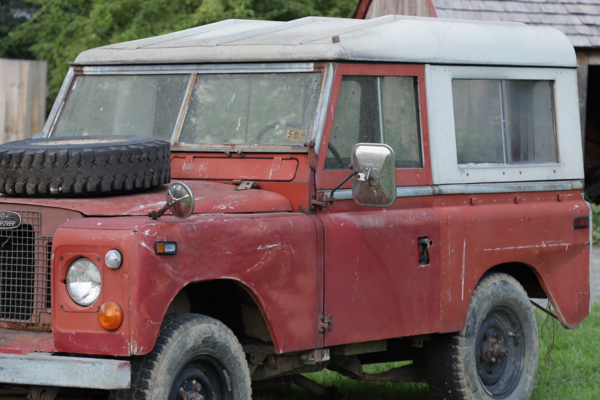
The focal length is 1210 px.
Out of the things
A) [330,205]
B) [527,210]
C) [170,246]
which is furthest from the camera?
[527,210]

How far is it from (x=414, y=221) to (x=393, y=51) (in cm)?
92

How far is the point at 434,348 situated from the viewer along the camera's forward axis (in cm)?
696

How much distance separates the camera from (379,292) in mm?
6303

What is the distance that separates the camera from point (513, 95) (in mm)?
7347

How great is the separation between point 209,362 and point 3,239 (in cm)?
111

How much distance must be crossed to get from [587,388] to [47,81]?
1033 centimetres

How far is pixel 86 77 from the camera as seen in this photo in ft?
22.6

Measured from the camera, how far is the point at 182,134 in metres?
6.40

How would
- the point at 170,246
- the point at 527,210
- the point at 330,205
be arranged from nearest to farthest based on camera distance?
the point at 170,246
the point at 330,205
the point at 527,210

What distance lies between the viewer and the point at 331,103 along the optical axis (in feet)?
20.1

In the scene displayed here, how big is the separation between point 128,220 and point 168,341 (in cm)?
55

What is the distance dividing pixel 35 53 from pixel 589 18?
7.47m

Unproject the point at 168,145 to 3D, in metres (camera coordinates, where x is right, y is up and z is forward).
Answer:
(-0.64, 0.27, 5.88)

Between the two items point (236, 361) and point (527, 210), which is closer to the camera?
point (236, 361)

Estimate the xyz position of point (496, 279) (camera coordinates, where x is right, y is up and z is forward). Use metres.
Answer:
(1.15, -0.47, 7.17)

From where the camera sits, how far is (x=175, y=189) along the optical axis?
510 cm

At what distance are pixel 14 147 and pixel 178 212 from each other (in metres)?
1.09

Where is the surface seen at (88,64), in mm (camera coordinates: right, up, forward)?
(-1209, 779, 6874)

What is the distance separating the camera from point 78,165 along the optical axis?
5.47m

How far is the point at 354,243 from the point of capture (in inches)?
242

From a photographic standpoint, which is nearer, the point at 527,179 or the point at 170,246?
the point at 170,246
